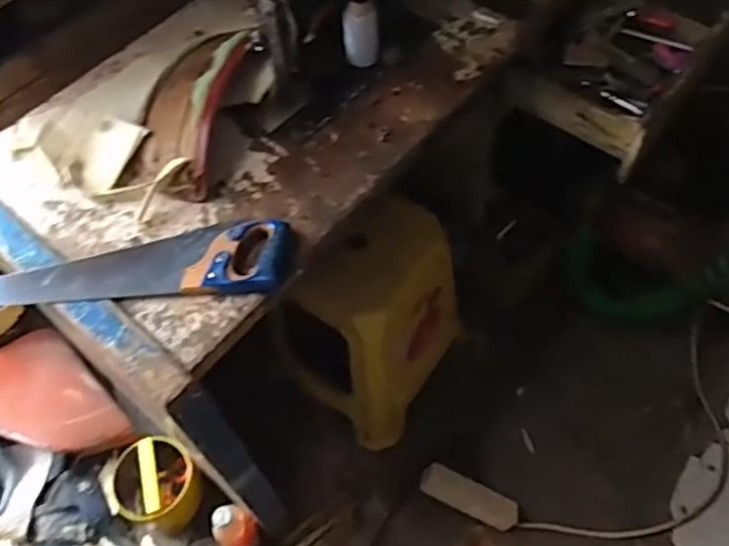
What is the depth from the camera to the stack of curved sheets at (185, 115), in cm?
104.0
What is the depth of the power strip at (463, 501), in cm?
131.8
